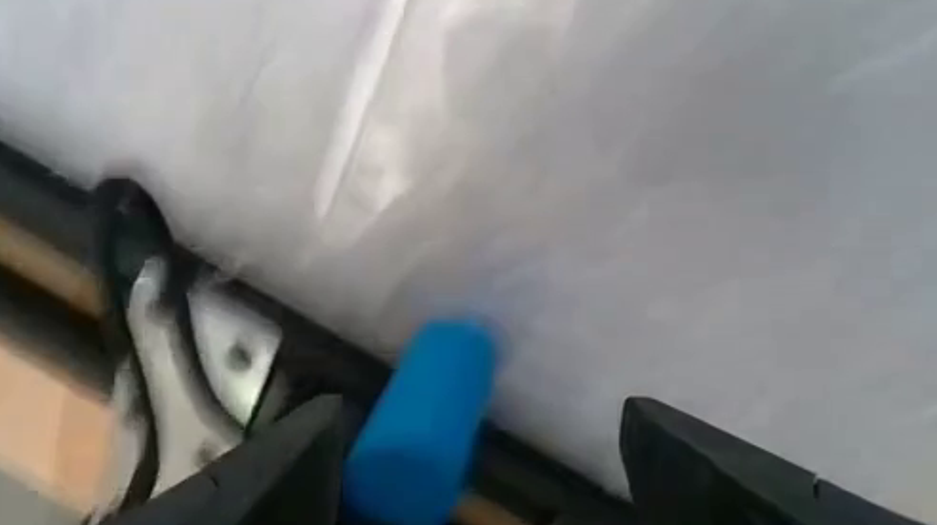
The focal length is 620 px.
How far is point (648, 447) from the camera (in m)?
0.093
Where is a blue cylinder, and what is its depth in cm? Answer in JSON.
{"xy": [410, 457], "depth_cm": 15.5}
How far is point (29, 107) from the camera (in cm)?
19.9
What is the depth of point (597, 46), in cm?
14.3
